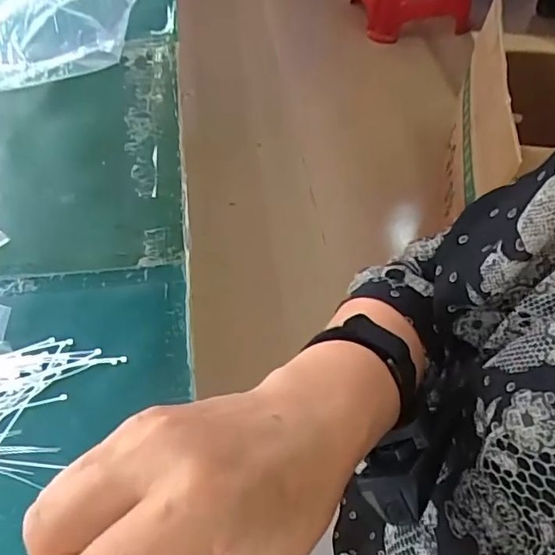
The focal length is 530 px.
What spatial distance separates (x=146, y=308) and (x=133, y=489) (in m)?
0.32

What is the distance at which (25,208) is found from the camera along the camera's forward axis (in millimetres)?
539

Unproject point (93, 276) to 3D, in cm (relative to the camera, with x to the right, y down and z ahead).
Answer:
(-17.6, 0.0, 49.5)

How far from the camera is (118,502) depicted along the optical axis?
0.16 meters

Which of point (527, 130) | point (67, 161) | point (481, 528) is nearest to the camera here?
point (481, 528)

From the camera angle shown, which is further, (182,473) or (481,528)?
(481,528)

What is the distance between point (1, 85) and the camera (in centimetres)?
64.7

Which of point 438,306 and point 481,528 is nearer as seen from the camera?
point 481,528

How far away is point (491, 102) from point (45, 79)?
3.195 ft

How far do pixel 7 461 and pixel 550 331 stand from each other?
0.38 meters

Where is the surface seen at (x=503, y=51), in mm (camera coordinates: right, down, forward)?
(512, -512, 1273)

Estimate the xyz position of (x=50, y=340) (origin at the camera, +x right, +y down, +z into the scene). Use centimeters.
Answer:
(-19.9, 5.6, 44.8)

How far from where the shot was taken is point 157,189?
558 millimetres

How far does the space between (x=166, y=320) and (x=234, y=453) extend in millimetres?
308

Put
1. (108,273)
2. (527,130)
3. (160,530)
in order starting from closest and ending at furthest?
(160,530), (108,273), (527,130)

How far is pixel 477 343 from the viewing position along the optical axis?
1.054 feet

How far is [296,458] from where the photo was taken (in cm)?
18.8

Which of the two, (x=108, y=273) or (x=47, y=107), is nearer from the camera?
(x=108, y=273)

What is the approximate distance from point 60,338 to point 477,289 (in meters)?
0.34

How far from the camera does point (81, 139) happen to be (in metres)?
0.61

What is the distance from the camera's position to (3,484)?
1.245 ft

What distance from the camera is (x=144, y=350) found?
1.476ft

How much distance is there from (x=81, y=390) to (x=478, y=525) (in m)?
0.31
